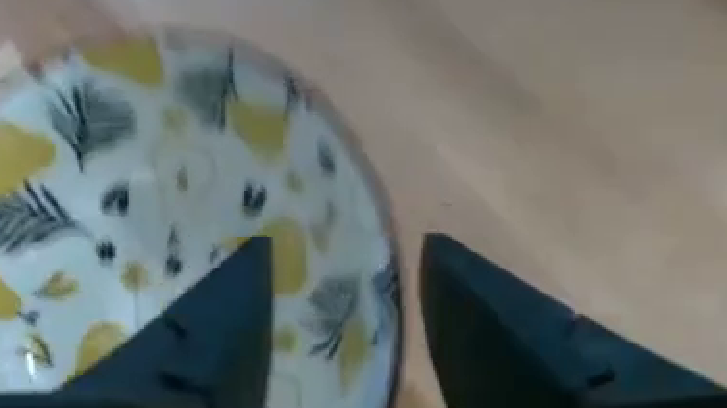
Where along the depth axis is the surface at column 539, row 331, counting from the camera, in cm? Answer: 7.4 cm
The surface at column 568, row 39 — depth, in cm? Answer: 17.1 cm
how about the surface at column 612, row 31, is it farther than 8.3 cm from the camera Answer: Yes
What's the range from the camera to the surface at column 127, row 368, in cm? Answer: 6.1 cm
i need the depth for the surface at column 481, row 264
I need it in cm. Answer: 9.5 cm
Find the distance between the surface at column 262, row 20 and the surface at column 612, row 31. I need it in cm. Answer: 9.9 cm
